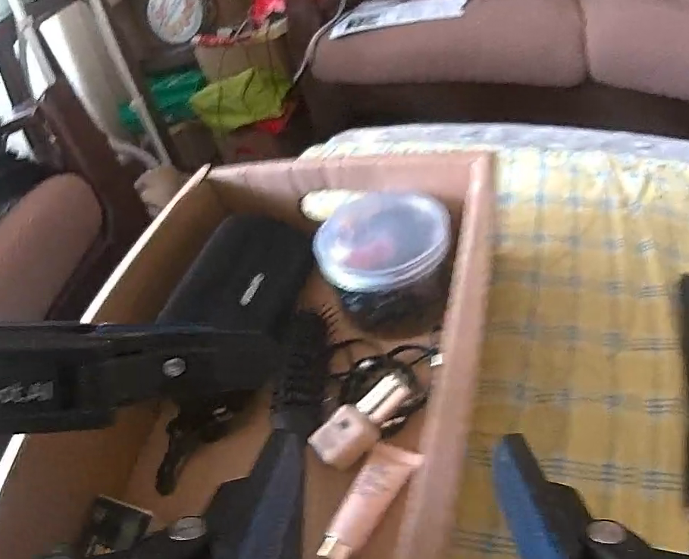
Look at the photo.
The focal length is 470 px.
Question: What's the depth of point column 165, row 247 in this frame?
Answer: I'd say 31.8 centimeters.

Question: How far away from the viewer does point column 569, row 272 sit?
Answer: I'd estimate 30.0 centimeters.

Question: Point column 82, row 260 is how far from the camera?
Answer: Somewhere near 72.2 centimeters.

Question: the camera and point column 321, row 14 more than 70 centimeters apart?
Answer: Yes.

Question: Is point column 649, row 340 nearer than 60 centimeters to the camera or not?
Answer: Yes.

